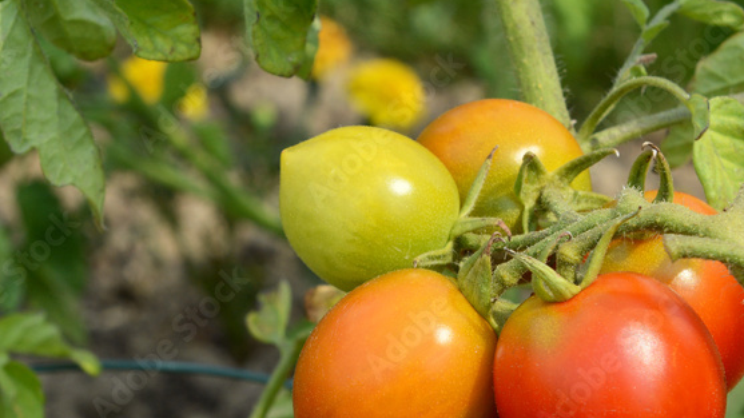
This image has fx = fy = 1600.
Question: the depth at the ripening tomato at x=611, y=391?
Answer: 35.4 centimetres

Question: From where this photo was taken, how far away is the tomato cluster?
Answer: 37.4 centimetres

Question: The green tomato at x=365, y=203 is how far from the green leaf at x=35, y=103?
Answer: 10.0 centimetres

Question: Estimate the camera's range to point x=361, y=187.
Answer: 38.8 centimetres

